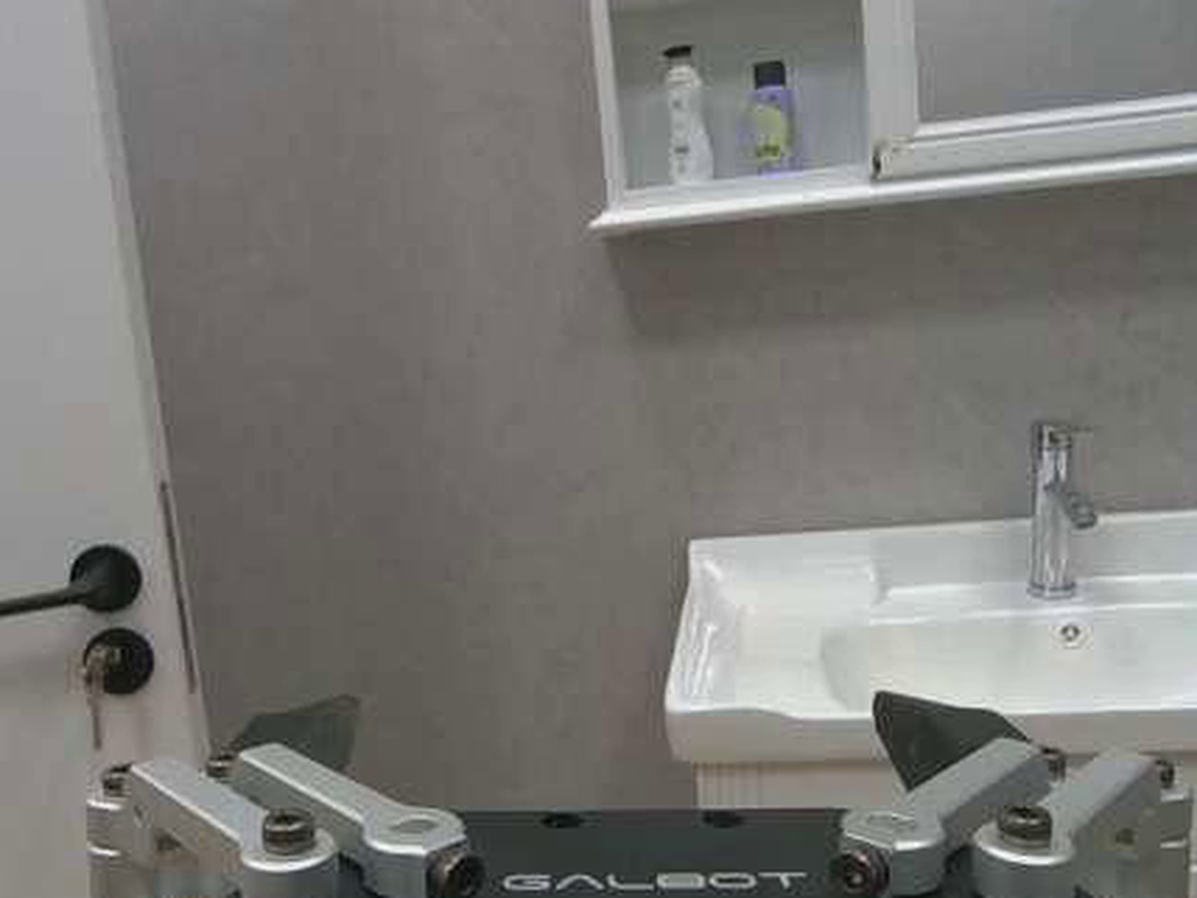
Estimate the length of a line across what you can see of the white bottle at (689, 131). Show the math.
Real size ≈ 14.5 cm
Edge pixels: (686, 45), (692, 182)
Apparent size = √((692 − 686)² + (182 − 45)²) = 137 px
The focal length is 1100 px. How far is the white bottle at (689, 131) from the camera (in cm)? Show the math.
Depth = focal length × real size ÷ apparent size = 1100 × 14.5 ÷ 137 = 116.4 cm
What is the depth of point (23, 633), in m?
0.827
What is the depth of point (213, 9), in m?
1.310
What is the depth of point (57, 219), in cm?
78.6
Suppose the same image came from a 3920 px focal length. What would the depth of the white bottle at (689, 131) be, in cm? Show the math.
Depth = focal length × real size ÷ apparent size = 3920 × 14.5 ÷ 137 = 414.9 cm
